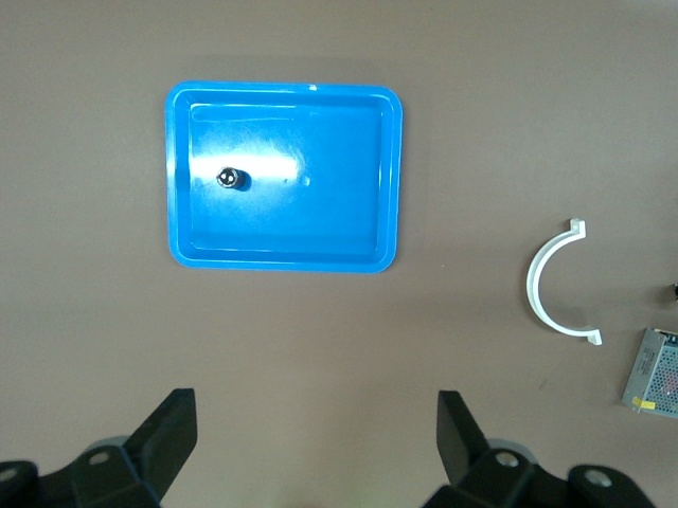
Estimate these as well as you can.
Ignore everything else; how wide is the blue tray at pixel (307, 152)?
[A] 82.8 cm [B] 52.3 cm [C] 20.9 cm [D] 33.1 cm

D

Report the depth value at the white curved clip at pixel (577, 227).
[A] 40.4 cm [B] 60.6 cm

B

